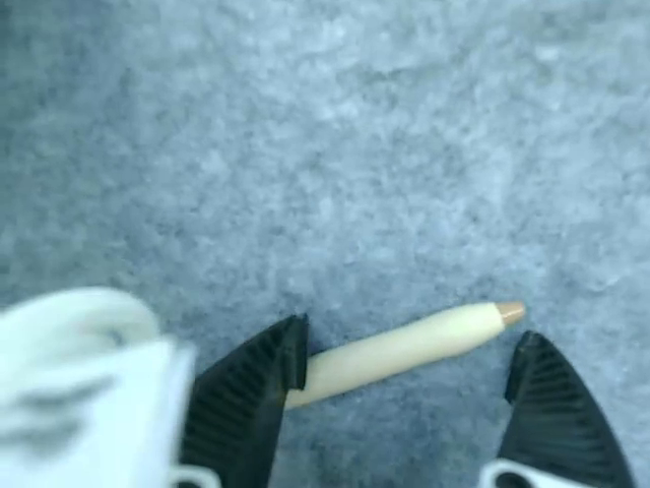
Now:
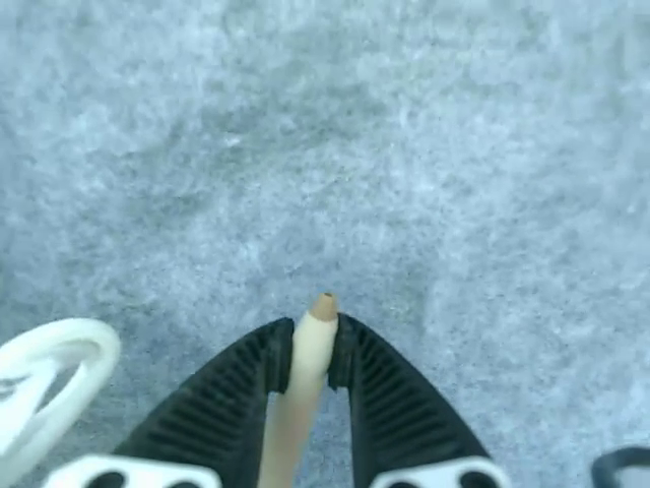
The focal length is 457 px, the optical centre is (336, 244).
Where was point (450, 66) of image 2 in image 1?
out of view
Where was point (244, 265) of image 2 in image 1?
[474, 266]
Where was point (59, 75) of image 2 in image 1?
out of view
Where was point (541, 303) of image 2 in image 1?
out of view
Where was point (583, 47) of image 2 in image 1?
out of view
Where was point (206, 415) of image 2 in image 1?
on the gripper
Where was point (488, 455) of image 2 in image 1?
on the gripper
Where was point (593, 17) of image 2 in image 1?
out of view
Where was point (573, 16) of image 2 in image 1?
out of view
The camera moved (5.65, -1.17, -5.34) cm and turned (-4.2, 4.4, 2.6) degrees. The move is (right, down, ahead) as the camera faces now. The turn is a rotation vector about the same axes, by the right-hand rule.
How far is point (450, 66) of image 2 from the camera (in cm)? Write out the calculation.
In image 1: out of view, so can't triangulate
Estimated depth ≈ 13.7 cm
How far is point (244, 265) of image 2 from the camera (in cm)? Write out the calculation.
In image 1: (474, 266)
Lens distortion: small
With the camera's turn undone = (474, 266) rotated by (4.2, -4.4, -2.6) degrees = (437, 227)
Shift in x = 437 − 244 = 193 px
Pixels from centre = 437 − 336 = 101 px
Depth = (focal length × move right − pixels from centre × move ahead) ÷ shift = (457 × 5.65 − 101 × (-5.34)) ÷ 193 = (2582.05 − (-539.34)) ÷ 193 = 3121.39 ÷ 193 = 16.2 cm
